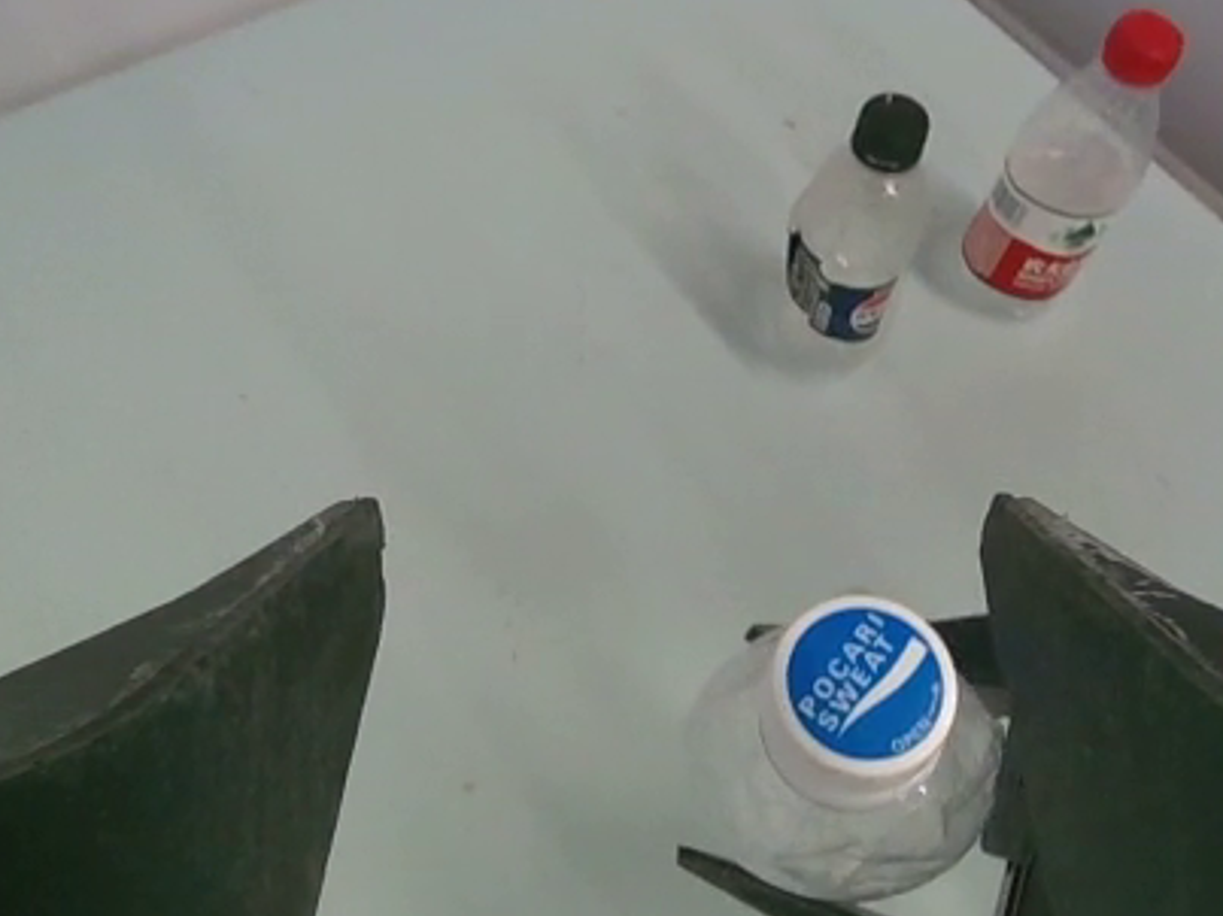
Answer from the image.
(1) If the blue cap at <860, 683> slid sideways at a constant speed, which way, right or left, would get it out of the photo sooner?
Solution: Right.
(2) Would a line sliding down from the top of the photo reach the blue cap at <860, 683> before the black-capped bottle at <848, 241>?
Solution: No.
(3) To focus on the blue cap at <860, 683> instead of the black-capped bottle at <848, 241>, should a photographer set the lens nearer or farther?
Solution: Nearer.
(4) A crop window starts centred on the image; to bring it closer to the blue cap at <860, 683>, should it slide left or right?
Solution: Right.
